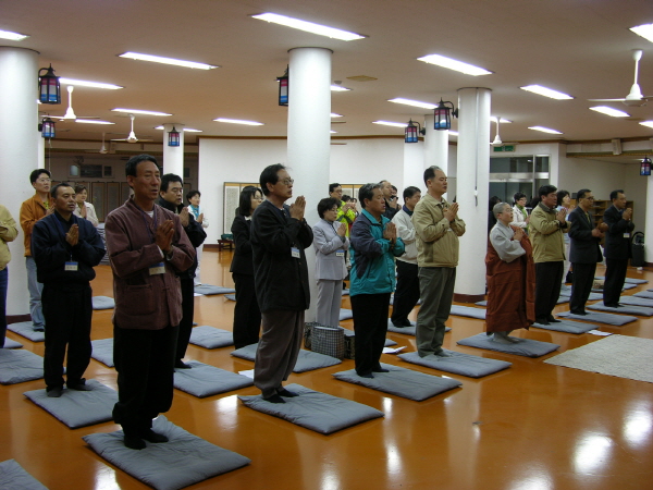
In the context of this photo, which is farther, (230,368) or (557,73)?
(557,73)

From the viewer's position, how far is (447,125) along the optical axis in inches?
358

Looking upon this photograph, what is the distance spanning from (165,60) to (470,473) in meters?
6.26

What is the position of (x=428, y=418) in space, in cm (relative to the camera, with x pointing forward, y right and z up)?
(403, 67, -115)

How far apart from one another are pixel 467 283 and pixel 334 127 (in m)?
6.37

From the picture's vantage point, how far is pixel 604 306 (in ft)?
27.9

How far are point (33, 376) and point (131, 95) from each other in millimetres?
6655

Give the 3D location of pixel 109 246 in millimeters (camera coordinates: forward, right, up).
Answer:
(3086, -1101, -8)

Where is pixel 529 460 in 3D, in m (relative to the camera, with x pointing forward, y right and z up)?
(3.39, 1.13, -1.20)

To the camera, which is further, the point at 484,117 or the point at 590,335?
the point at 484,117

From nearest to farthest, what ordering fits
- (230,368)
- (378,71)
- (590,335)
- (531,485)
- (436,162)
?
(531,485), (230,368), (590,335), (378,71), (436,162)

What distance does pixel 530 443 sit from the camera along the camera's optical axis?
363 cm

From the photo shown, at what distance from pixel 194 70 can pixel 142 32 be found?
6.26 feet

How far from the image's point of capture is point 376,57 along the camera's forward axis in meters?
7.23

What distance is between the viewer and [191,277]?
4746 mm

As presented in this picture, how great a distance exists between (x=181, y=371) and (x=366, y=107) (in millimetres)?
7330

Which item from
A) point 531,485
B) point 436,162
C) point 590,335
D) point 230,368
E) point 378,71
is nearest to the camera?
point 531,485

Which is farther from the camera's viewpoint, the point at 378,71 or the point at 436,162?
the point at 436,162

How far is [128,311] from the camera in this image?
312cm

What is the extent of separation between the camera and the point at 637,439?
12.2 ft

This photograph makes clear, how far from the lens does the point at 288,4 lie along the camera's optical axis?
5.34m

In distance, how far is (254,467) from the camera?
3230 millimetres

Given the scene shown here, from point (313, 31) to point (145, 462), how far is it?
4.44m
